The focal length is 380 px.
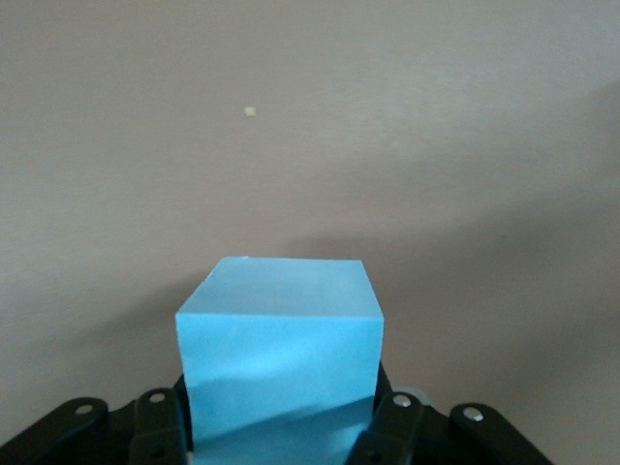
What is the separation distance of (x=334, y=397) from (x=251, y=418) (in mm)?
27

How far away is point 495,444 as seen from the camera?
9.4 cm

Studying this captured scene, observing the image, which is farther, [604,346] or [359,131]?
[604,346]

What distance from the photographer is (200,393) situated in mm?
113

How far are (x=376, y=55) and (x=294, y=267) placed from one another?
0.156m

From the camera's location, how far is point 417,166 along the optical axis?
0.801 ft

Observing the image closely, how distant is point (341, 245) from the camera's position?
0.239 m

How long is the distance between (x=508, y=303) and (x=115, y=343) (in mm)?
256

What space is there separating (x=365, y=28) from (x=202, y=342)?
212 mm

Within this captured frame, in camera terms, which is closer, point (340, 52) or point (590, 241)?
point (340, 52)

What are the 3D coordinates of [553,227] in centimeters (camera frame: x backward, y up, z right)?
(-26.5, 0.7, 17.1)

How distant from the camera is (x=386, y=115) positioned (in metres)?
0.238

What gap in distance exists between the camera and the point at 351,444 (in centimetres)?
12.1

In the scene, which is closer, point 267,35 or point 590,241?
point 267,35

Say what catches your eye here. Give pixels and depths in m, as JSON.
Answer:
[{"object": "sky-blue block", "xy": [280, 339], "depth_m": 0.111}]

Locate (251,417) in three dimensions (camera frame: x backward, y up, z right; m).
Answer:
(-0.117, -0.057, -0.019)

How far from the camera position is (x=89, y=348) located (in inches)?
8.40

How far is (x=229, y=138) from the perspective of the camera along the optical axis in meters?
0.222
